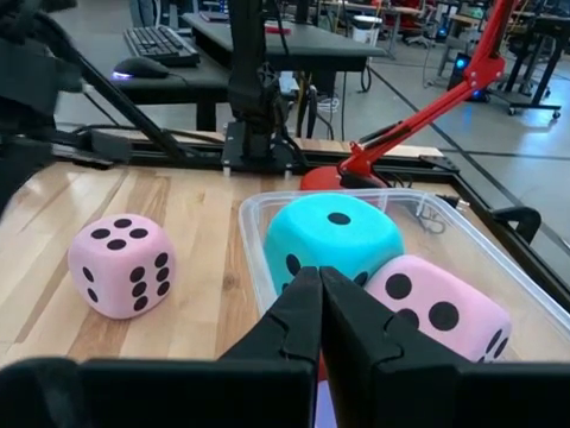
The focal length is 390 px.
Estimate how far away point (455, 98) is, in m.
0.548
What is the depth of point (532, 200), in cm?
256.3
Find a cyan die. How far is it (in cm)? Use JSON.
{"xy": [330, 231], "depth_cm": 26.9}
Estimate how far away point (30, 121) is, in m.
0.267
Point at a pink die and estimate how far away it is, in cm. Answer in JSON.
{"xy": [121, 256], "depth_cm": 35.4}
